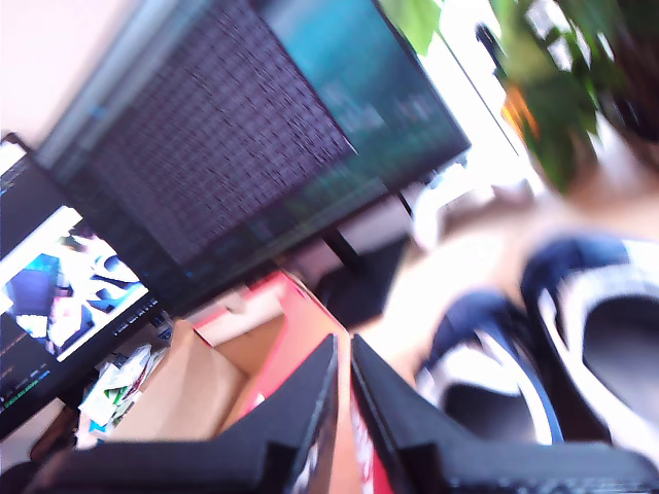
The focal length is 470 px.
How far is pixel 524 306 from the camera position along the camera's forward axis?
0.325 m

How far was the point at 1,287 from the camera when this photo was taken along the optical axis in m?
0.793

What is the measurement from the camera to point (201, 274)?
67.7 cm

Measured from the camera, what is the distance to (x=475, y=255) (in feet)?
1.740

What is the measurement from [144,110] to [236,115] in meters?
0.128

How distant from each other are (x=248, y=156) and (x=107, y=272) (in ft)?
1.350

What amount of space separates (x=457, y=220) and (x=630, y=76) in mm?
255

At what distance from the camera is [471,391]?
26.7 cm

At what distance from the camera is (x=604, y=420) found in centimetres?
21.4

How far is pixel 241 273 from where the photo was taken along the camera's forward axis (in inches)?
25.42

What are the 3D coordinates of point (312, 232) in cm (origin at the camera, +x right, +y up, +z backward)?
(-2.8, 1.8, -56.2)

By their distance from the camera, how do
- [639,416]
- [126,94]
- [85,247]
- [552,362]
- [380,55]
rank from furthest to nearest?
[85,247] > [126,94] > [380,55] > [552,362] > [639,416]

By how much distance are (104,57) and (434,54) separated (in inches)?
14.95

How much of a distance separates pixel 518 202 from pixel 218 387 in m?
0.448

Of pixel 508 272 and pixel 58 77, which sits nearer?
pixel 508 272

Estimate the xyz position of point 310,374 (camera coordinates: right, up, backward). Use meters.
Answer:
(-0.006, -0.028, -0.104)

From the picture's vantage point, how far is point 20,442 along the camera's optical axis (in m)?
0.993

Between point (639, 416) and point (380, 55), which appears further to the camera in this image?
point (380, 55)

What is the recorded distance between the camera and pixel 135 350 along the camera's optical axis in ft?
2.979

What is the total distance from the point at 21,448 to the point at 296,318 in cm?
87.9

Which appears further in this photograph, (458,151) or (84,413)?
(84,413)

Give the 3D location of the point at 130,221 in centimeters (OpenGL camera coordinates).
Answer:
(-29.6, 3.6, -67.6)

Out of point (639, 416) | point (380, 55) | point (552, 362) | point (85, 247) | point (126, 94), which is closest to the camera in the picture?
point (639, 416)
